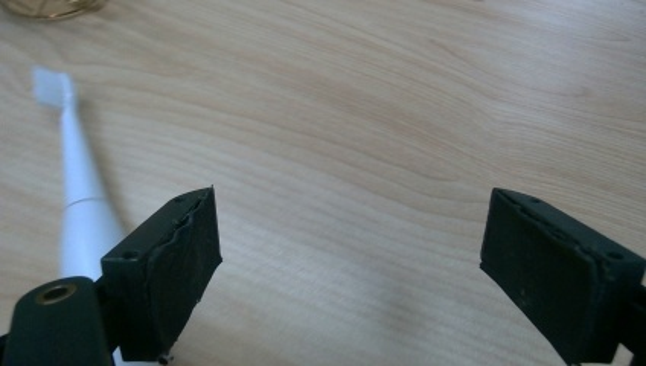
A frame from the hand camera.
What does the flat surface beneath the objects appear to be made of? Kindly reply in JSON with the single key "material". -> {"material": "wood or wood-effect laminate"}
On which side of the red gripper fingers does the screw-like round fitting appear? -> The gripper fingers are black, not red.
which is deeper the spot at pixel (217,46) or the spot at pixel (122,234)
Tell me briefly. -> My answer is the spot at pixel (217,46).
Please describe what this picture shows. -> A pale toothbrush lies on a light wood-grain surface at the left, partly behind one of two dark gripper fingers, with part of a gold-coloured wire-like object at the top left edge.
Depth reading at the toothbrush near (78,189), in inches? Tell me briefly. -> I'd say 5.2 inches.
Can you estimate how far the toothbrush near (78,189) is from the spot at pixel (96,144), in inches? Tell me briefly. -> Around 1.6 inches, point to point.
